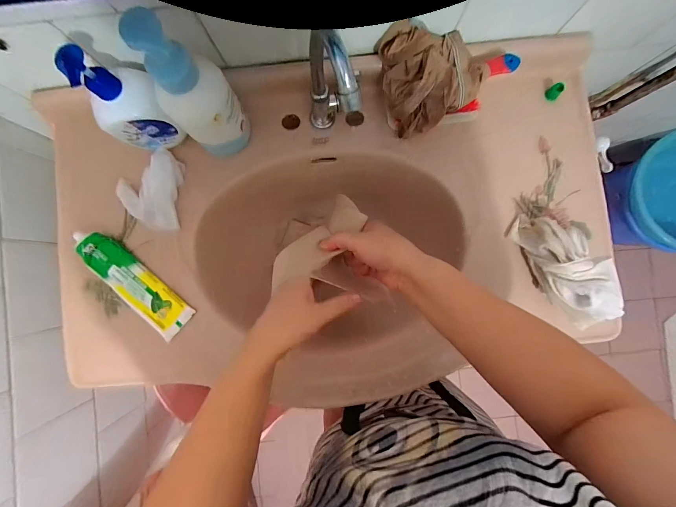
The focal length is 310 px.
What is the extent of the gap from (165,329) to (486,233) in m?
0.479

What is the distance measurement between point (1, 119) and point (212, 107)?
39.5cm

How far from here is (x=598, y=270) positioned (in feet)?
1.206

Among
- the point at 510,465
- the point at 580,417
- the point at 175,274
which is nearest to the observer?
the point at 510,465

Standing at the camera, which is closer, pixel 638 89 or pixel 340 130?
pixel 340 130

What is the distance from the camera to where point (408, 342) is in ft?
1.433

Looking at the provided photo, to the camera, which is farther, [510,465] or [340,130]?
[340,130]

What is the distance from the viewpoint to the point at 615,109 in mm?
572

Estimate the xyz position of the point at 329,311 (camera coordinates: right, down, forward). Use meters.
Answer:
(-0.009, 0.061, 0.326)

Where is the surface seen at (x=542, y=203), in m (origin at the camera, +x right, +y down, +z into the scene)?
(0.291, -0.071, 0.441)

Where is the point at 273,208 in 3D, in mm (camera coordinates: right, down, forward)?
(-113, -79, 541)

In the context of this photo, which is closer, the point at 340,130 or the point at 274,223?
the point at 340,130

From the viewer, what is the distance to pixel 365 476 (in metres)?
0.255

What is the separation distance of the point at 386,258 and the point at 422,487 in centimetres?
19.8

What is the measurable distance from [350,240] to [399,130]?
201 millimetres

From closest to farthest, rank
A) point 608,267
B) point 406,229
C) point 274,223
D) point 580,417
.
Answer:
point 580,417 → point 608,267 → point 406,229 → point 274,223

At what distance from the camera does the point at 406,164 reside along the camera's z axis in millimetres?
458

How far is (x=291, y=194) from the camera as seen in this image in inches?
20.73

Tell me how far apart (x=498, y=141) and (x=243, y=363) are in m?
0.454

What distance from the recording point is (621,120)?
789 mm

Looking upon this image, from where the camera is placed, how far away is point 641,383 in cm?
112.5

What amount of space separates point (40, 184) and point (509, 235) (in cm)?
75.9

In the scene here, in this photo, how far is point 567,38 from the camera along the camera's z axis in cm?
42.2
